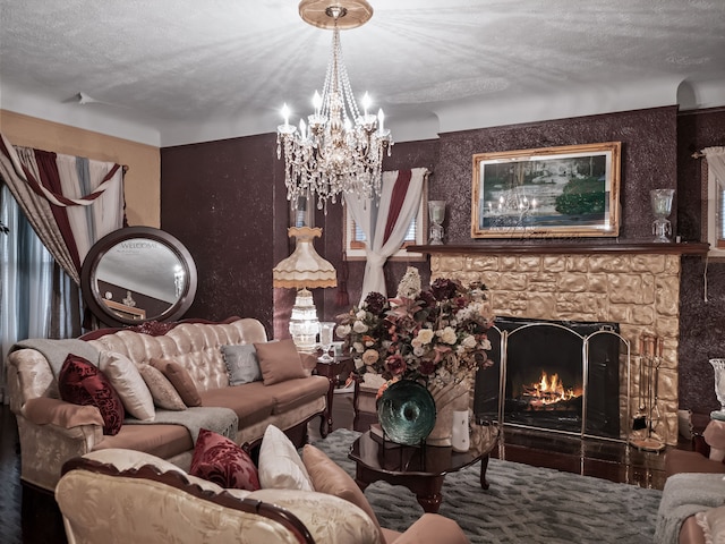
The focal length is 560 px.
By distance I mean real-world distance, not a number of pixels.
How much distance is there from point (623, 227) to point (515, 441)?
6.41 feet

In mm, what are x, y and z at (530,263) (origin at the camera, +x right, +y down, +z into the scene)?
(1468, -74, 4906)

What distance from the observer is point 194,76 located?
4.49 metres

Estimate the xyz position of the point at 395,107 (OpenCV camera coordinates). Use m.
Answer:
(0.32, -1.56, 5.32)

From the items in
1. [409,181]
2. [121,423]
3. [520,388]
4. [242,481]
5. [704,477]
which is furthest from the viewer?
[409,181]

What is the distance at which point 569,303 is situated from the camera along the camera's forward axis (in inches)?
188

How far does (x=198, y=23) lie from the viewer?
347 cm

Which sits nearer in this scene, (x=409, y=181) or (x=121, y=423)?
(x=121, y=423)

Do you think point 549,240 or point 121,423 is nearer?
point 121,423

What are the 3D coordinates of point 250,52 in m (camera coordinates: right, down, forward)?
(-0.79, -1.54, 3.96)

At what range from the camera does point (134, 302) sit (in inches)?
208

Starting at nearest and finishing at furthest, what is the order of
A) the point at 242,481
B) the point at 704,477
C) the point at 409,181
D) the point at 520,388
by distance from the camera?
the point at 242,481 → the point at 704,477 → the point at 520,388 → the point at 409,181

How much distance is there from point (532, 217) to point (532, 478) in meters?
2.30

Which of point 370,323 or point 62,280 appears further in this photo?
point 62,280

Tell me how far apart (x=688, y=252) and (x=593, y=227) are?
735 mm

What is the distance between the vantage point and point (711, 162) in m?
4.55

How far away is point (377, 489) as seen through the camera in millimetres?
3420

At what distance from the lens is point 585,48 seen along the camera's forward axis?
3.81 m

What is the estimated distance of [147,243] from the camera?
17.7ft

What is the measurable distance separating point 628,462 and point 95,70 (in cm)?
492

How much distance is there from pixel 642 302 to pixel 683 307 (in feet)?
1.62

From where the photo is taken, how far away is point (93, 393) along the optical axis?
2.99 metres

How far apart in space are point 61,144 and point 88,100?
0.61 metres
